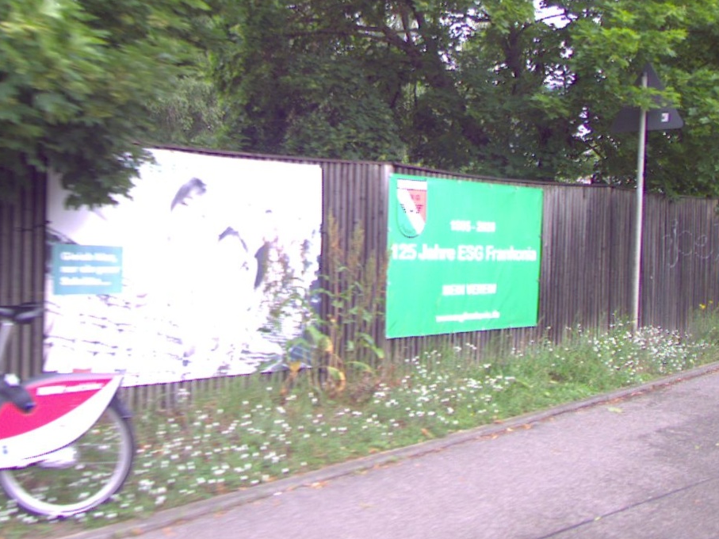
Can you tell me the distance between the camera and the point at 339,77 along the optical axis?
9.66 metres

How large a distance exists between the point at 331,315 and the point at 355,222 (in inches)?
33.5

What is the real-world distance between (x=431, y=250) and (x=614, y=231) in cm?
352

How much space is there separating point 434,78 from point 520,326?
176 inches

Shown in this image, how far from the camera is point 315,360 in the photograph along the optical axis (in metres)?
6.77

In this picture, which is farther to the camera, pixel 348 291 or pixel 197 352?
pixel 348 291

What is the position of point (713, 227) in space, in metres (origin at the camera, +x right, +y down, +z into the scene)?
(5.00, -0.60, 12.19)

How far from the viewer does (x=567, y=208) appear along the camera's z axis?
9592mm

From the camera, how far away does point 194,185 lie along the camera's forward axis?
19.4 ft

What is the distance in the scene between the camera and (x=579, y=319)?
984cm

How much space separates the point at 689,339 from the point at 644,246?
4.36 ft

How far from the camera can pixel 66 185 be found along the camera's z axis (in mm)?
4633

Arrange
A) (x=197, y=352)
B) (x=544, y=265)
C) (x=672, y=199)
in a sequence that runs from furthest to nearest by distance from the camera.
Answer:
(x=672, y=199) > (x=544, y=265) > (x=197, y=352)

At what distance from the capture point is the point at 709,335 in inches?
421

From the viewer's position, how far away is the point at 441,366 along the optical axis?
7.08 meters

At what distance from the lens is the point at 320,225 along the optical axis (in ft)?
22.4

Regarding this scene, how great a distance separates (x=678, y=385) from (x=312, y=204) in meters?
3.96

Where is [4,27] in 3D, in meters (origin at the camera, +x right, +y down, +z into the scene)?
(-1.57, -1.03, 3.26)

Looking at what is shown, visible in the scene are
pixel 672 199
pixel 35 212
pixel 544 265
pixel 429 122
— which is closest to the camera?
pixel 35 212

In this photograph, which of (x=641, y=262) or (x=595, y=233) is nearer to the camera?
(x=641, y=262)

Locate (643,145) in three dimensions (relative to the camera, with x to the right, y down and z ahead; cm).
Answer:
(380, -164, 1142)

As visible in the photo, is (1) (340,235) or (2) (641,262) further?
(2) (641,262)

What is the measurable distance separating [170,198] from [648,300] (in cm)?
750
